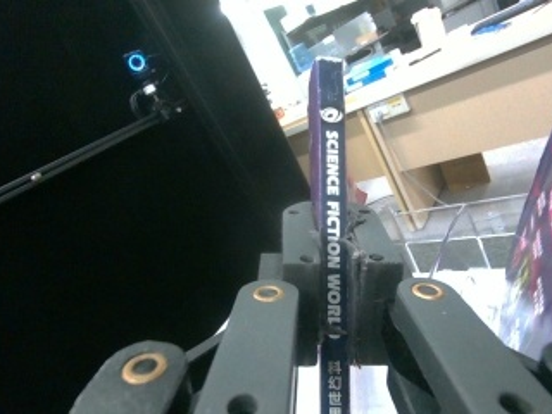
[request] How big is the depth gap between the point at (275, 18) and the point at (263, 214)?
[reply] 2.99m.
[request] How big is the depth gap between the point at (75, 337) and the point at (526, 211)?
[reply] 0.90m.
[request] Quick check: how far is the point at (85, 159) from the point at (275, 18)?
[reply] 4.11m.
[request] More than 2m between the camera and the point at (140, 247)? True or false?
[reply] False.
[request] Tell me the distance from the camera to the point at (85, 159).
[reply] 1.28m.
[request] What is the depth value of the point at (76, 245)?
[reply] 1.25m.
